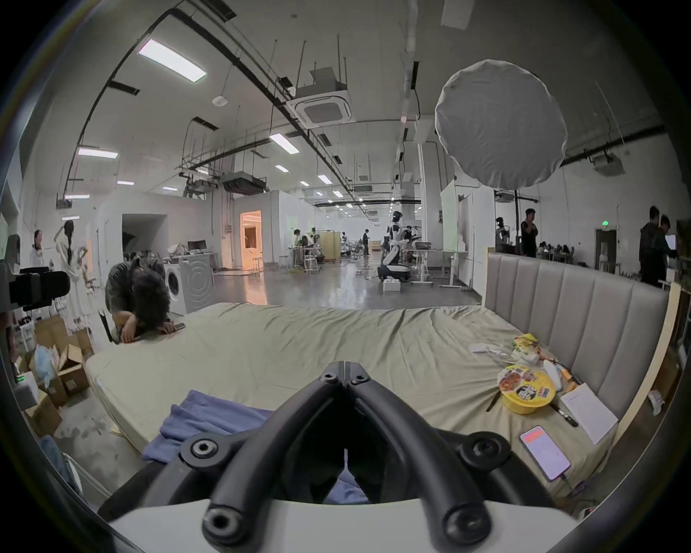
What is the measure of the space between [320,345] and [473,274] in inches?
131.47

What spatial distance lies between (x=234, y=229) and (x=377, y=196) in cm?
563.0

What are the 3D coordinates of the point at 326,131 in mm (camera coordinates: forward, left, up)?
(5993, 671, 5092)

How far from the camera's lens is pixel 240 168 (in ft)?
20.325

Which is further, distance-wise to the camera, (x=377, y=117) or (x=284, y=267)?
(x=284, y=267)

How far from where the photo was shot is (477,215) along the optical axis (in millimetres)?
2857

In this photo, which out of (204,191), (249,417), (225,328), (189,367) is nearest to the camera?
(249,417)

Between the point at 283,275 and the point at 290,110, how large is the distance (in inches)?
170.39

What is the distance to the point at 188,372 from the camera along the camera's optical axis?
0.530m

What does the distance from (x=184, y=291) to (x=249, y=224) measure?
18.638ft

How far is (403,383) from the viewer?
0.544 meters

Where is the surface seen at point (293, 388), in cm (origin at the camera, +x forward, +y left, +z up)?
(53.0, 15.2, -32.8)

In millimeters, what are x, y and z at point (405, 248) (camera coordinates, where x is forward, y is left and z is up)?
(4275, -1282, 602)

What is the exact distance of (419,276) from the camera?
456.0 centimetres

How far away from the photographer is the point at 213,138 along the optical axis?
513.4cm

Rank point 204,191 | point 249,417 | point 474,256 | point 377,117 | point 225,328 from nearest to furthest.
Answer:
1. point 249,417
2. point 225,328
3. point 474,256
4. point 377,117
5. point 204,191

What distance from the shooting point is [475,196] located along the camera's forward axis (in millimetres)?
2837

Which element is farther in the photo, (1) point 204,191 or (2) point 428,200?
(1) point 204,191

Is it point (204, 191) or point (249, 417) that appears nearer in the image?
point (249, 417)

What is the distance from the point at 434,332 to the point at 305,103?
3.654 meters

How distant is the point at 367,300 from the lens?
326.9cm

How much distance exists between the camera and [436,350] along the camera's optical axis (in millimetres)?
708

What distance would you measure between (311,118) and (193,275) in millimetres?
3272
